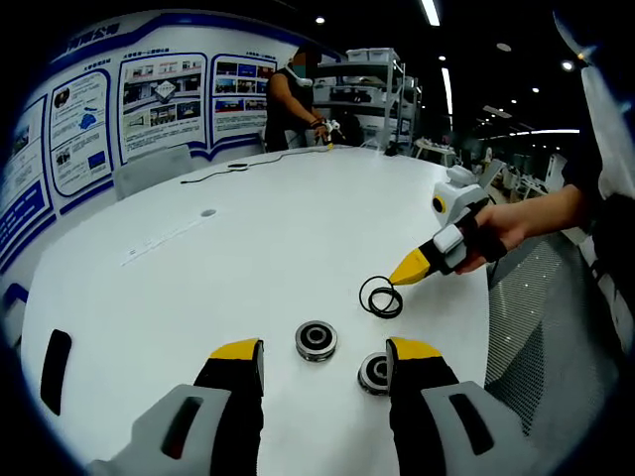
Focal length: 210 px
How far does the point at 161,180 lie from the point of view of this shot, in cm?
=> Maybe 75.1cm.
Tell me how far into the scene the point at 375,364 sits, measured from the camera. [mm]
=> I'd say 168mm.
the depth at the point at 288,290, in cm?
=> Roughly 27.3cm.
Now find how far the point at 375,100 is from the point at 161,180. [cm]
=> Roughly 231.5cm.
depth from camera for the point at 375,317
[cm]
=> Approximately 23.8cm.
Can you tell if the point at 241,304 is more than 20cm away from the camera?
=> Yes.
